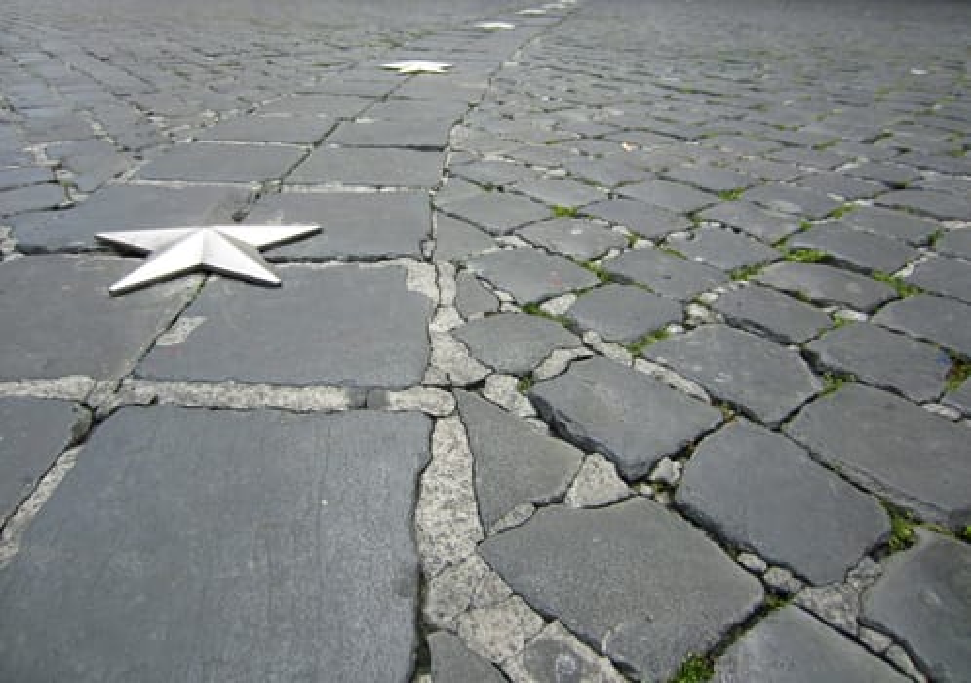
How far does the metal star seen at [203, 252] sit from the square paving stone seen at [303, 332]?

Approximately 0.133 meters

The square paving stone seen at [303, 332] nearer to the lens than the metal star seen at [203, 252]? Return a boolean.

True

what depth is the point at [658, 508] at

Approximately 0.367 meters

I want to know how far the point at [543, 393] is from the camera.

Approximately 0.433 meters

